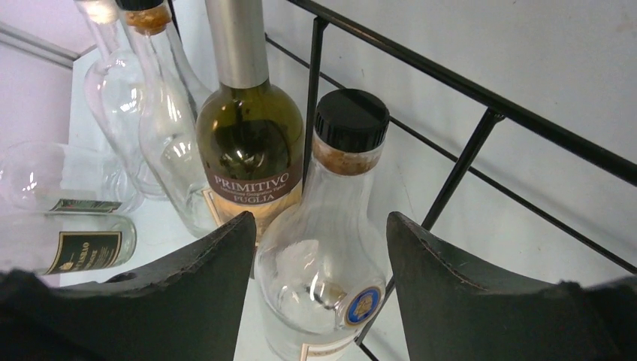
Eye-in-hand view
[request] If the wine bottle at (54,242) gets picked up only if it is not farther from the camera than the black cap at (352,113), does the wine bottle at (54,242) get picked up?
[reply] No.
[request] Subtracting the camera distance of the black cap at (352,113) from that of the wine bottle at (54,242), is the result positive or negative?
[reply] Positive.
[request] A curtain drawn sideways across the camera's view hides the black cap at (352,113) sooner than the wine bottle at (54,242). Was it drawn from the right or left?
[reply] Right.
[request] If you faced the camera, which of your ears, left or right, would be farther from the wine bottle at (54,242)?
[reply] Left.
